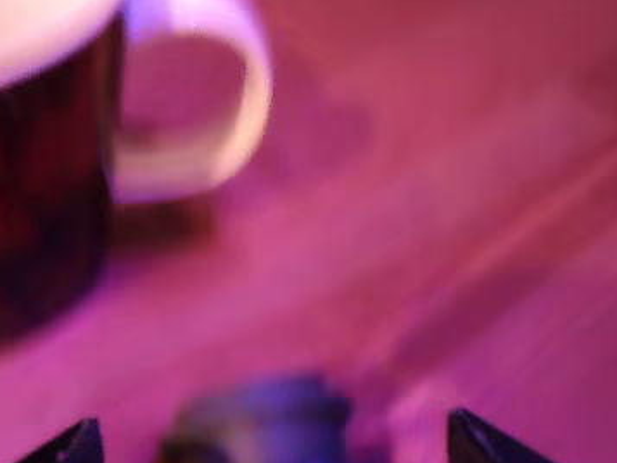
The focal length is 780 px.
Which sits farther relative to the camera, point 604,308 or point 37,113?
point 604,308

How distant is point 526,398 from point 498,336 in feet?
0.055

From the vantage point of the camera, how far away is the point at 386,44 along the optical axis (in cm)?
26.1

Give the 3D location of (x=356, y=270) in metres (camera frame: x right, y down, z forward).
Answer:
(0.012, 0.010, 0.194)

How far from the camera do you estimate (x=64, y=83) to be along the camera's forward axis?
120 millimetres

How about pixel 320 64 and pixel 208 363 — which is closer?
pixel 208 363

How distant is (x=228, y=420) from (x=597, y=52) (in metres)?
0.208

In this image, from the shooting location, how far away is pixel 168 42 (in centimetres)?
24.2

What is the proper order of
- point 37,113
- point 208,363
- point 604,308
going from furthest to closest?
point 604,308 > point 208,363 > point 37,113

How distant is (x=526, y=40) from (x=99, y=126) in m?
0.182

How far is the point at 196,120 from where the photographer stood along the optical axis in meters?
0.221

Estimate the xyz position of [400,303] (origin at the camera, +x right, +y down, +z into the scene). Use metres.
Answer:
(0.022, 0.017, 0.190)

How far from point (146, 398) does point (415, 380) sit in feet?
0.197

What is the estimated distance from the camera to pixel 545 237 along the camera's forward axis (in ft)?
0.700

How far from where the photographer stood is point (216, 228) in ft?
0.641

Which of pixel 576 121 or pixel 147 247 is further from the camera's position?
pixel 576 121

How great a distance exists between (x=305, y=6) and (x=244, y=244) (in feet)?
0.361

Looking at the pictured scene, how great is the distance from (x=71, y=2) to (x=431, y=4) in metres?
0.156

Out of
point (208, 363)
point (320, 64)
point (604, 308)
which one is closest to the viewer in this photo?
point (208, 363)

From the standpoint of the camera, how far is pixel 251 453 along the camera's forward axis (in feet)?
0.407

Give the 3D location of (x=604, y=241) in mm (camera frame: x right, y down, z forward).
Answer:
(78, 3, 216)

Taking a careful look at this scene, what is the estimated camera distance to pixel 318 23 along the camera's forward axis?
263mm

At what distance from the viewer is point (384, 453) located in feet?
0.534
